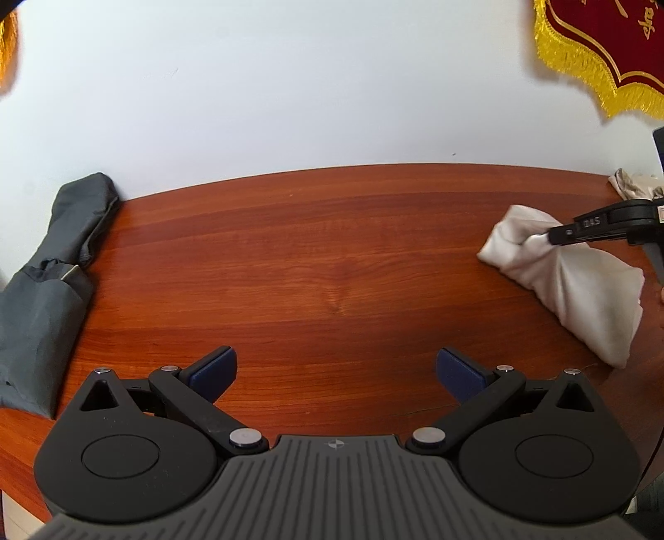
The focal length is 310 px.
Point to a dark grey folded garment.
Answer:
(45, 282)

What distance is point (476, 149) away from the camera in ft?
1.918

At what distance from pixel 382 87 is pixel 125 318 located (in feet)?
1.918

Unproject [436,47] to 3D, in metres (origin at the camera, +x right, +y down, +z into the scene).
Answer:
(0.170, -0.401, 0.415)

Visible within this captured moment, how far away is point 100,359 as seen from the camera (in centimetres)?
35.9

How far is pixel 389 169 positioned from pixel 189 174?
419 mm

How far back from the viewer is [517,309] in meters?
0.388

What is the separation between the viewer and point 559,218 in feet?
1.649

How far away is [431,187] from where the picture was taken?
0.557m

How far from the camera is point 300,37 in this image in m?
0.397

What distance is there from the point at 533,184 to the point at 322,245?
0.491 metres

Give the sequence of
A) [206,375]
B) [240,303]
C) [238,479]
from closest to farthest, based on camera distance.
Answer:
[238,479] < [206,375] < [240,303]

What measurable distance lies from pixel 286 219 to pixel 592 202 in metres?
0.697

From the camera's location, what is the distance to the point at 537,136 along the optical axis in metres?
0.551

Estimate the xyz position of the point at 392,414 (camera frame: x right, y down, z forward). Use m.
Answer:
(0.059, 0.152, 0.317)

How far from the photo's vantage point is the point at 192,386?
9.5 centimetres

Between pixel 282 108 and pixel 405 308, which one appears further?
pixel 282 108

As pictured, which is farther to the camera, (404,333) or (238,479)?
(404,333)
